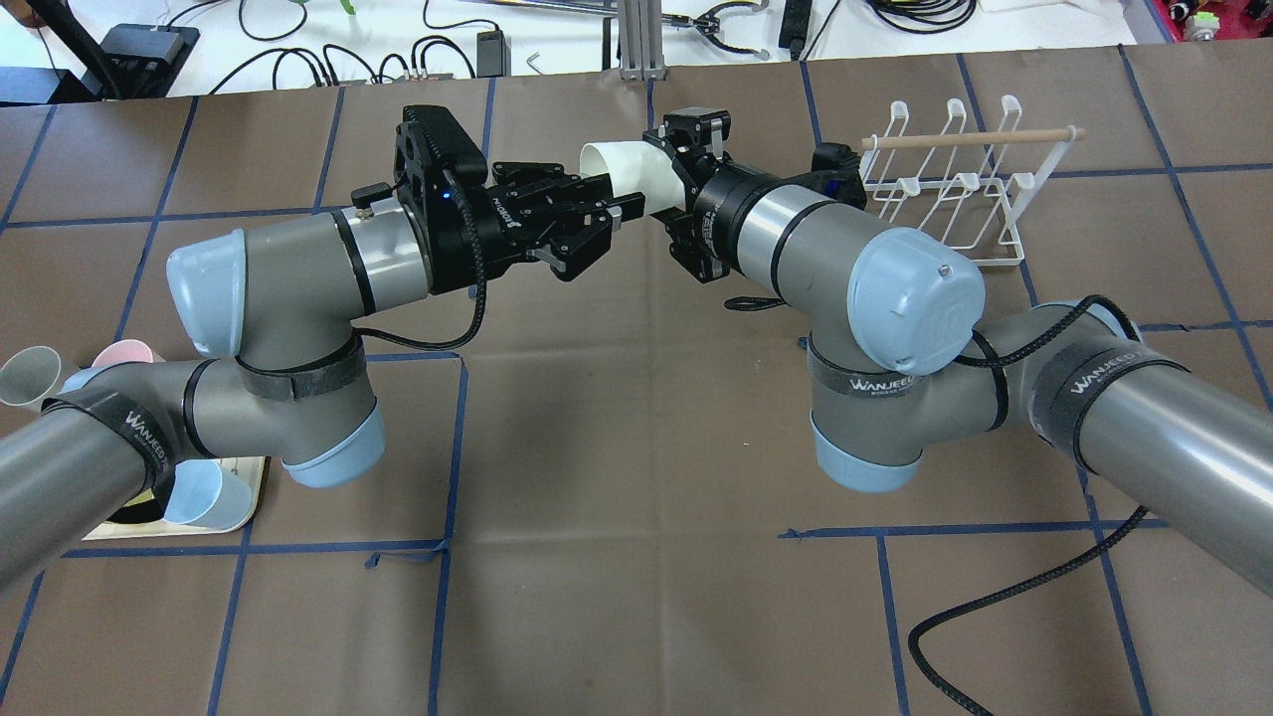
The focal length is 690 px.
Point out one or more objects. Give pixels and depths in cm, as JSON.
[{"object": "white cup drying rack", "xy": [1004, 211], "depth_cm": 92.7}, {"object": "aluminium frame post", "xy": [640, 55], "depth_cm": 102.8}, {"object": "black power adapter", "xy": [798, 13], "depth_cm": 120.7}, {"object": "reacher grabber tool", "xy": [709, 19], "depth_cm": 122.0}]
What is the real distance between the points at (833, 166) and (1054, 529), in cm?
52.2
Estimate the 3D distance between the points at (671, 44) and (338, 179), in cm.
60.3
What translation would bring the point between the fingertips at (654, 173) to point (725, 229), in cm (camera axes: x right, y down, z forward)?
4.7, 7.8, -14.6
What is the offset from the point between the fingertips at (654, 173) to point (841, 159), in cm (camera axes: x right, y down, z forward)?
14.0, 1.9, -11.2
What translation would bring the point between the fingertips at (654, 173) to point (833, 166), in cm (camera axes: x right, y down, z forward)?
13.1, 2.7, -12.1
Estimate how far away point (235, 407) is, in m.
0.49
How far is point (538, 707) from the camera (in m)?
0.72
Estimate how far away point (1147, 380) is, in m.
0.39
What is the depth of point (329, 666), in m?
0.75
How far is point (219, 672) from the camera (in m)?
0.75
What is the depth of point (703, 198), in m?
0.52
